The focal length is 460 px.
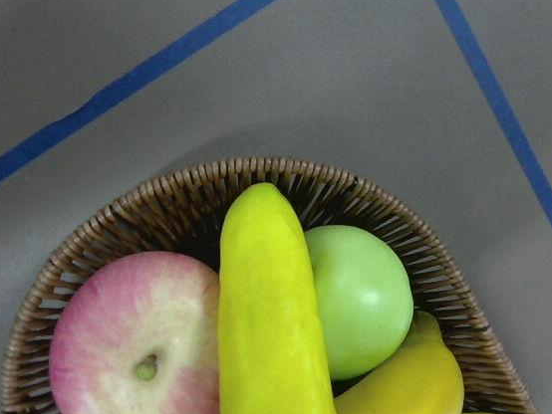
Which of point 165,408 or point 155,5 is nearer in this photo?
point 165,408

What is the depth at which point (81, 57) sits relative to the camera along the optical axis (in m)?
0.224

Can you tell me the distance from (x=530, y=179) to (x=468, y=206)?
4.0 cm

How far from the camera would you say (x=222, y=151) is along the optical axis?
24.2 cm

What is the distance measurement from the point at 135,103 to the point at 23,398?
0.146 metres

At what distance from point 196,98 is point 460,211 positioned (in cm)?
16.2

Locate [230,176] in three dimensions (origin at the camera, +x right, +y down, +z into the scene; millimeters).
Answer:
(-20, -14, 207)

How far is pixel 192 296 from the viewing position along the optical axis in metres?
0.170

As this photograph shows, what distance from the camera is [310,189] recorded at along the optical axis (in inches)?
8.65

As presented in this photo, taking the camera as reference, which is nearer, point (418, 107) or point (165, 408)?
point (165, 408)

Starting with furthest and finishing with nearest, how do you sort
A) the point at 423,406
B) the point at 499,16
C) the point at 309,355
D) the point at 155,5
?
the point at 499,16 > the point at 155,5 > the point at 423,406 > the point at 309,355

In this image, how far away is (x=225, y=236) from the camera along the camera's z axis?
0.603 ft

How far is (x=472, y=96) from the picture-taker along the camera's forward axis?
0.848 ft

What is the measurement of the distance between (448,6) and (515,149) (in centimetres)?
8.9

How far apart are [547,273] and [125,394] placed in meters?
0.253

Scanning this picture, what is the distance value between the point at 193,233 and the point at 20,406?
0.107 m

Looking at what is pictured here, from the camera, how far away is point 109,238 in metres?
0.209

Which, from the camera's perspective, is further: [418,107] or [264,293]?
[418,107]

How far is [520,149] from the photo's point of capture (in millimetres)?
268

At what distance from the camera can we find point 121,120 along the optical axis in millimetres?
232

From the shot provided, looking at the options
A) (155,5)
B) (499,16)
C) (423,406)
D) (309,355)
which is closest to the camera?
(309,355)

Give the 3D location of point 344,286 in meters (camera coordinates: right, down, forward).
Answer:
(0.028, 0.032, 0.188)

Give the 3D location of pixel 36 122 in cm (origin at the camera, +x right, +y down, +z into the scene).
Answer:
(-11.9, -4.2, 22.6)
